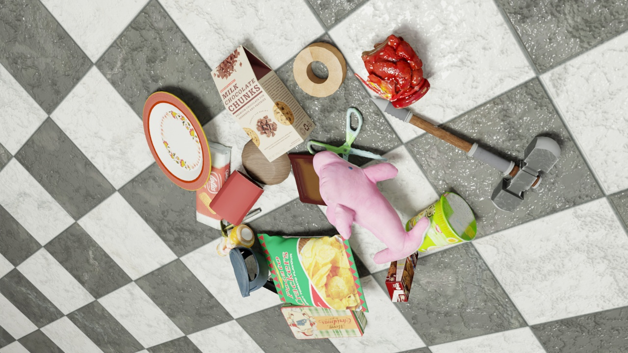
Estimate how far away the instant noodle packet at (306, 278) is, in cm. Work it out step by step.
Endpoints: (258, 234), (367, 311)
Actual span ≈ 31.0 cm
Span in the image = √((367 − 258)² + (311 − 234)²) = 133 px
Focal length ≈ 450 px
Depth = focal length × actual span / span in the image = 450 × 31.0 / 133 = 104.9 cm
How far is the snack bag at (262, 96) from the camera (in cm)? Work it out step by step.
Endpoints: (225, 58), (295, 146)
Actual span ≈ 21.8 cm
Span in the image = √((295 − 225)² + (146 − 58)²) = 112 px
Depth = focal length × actual span / span in the image = 450 × 21.8 / 112 = 87.6 cm
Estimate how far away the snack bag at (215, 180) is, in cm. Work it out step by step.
Endpoints: (220, 143), (205, 224)
Actual span ≈ 19.3 cm
Span in the image = √((220 − 205)² + (224 − 143)²) = 82 px
Depth = focal length × actual span / span in the image = 450 × 19.3 / 82 = 105.9 cm
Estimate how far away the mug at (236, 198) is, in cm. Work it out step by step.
Endpoints: (250, 178), (221, 218)
Actual span ≈ 10.9 cm
Span in the image = √((250 − 221)² + (218 − 178)²) = 49 px
Depth = focal length × actual span / span in the image = 450 × 10.9 / 49 = 100.1 cm
